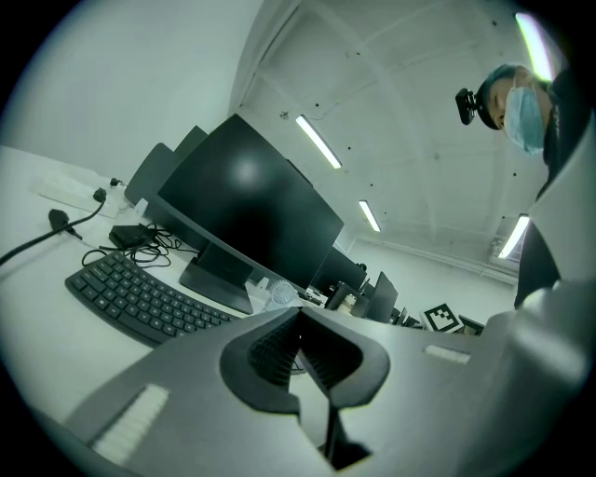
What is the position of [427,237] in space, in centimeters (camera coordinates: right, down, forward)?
(383.0, -2.0, 327.7)

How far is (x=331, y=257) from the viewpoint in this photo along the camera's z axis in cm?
113.4

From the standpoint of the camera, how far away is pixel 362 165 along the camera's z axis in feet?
9.144

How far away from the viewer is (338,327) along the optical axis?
7.1cm

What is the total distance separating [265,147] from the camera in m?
0.361

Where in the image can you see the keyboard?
(140, 298)

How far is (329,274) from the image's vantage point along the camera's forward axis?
3.695 feet

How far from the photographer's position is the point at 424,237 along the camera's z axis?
3377mm

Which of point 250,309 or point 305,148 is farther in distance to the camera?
point 305,148

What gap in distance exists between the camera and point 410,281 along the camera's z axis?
10.375 ft

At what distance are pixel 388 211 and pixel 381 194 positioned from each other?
0.625m

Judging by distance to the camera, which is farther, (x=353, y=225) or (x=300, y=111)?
(x=353, y=225)

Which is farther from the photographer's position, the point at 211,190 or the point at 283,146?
the point at 283,146

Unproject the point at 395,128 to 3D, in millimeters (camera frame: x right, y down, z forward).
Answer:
(1631, -1843, 1715)

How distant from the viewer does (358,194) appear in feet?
11.881

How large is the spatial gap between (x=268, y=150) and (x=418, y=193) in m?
3.521

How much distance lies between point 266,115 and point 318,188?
2.519 meters

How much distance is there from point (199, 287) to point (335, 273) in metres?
1.036
